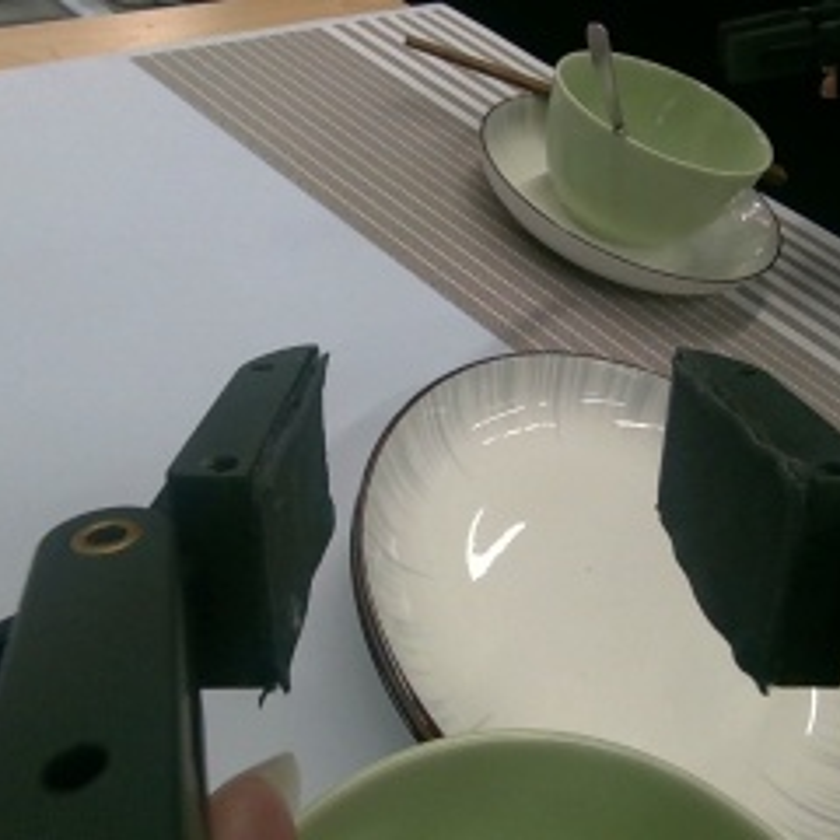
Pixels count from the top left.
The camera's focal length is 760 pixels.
| the white plate at (537, 628) distance from viewpoint | 0.237m |
| distance from camera to the green cup at (645, 183) | 0.369m |
| grip width for the green cup at (645, 183) | 0.119m |
| 3D dist the spoon at (614, 117) to the white plate at (537, 628) | 0.250m |
| the spoon at (614, 117) camera range | 0.362m |
